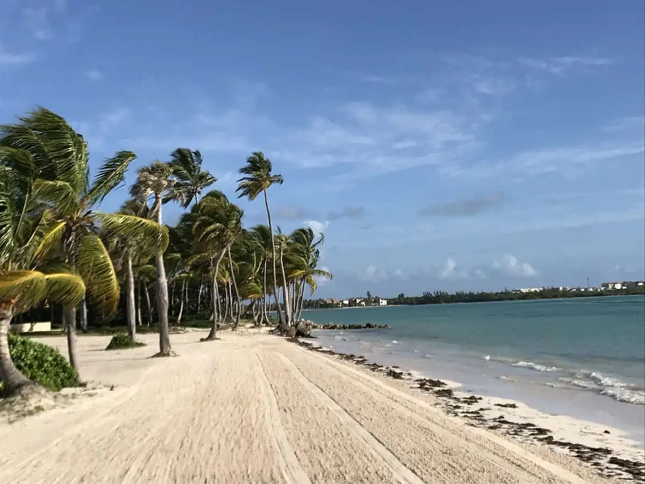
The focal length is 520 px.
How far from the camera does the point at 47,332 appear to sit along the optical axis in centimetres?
3444

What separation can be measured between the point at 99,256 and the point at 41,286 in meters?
1.99

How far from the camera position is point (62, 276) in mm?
9383

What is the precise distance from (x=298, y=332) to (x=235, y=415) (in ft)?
95.0

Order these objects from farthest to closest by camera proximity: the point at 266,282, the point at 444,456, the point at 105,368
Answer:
the point at 266,282 > the point at 105,368 > the point at 444,456

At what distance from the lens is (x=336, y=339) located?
3747 cm

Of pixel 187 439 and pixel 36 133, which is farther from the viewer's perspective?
pixel 36 133

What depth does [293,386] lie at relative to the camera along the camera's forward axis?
12.5m

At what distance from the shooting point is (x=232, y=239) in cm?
2878

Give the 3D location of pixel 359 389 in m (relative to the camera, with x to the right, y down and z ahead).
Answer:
(0.88, 3.53, 12.52)

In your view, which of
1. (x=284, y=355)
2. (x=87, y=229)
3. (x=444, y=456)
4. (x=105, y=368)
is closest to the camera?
(x=444, y=456)

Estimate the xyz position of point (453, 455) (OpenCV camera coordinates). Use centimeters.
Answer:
(174, 285, 695)

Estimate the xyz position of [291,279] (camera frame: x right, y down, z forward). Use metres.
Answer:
(-2.88, 3.47, 47.84)

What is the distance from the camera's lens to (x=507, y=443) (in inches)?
315

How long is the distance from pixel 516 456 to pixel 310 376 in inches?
315

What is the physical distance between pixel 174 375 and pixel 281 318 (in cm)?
2567

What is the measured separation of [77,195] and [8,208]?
2084 mm

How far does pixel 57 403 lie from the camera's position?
948cm

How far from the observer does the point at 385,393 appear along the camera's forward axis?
12211 millimetres

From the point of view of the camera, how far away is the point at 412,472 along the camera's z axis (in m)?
6.10

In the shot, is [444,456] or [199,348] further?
[199,348]

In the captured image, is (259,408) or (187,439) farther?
(259,408)

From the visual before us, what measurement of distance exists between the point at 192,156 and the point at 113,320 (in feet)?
80.8
